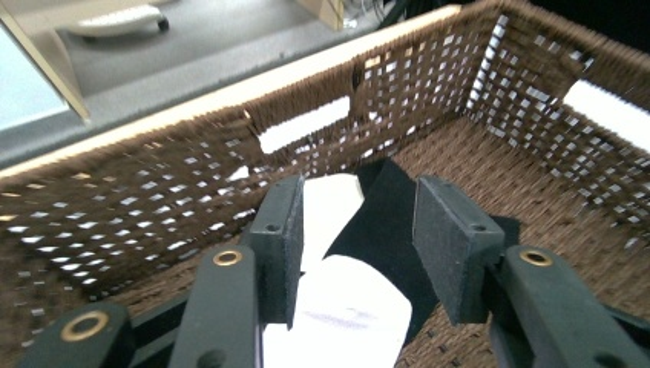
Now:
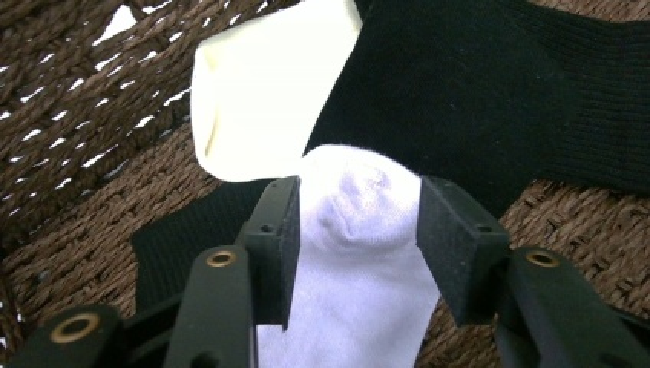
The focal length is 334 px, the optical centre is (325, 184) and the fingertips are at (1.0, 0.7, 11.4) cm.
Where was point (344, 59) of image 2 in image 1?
[354, 211]
